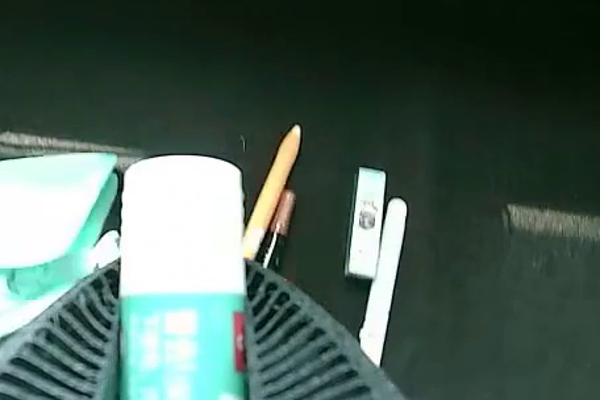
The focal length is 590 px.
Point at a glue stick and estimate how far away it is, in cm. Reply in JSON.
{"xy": [179, 215], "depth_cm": 10.9}
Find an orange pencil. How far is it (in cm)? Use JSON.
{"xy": [274, 188], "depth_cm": 38.5}
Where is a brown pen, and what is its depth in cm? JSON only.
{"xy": [278, 220], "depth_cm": 38.0}
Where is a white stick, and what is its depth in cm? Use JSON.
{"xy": [383, 279], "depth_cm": 36.5}
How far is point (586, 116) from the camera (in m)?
0.412
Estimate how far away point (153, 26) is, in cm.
44.2
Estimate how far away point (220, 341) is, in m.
0.103
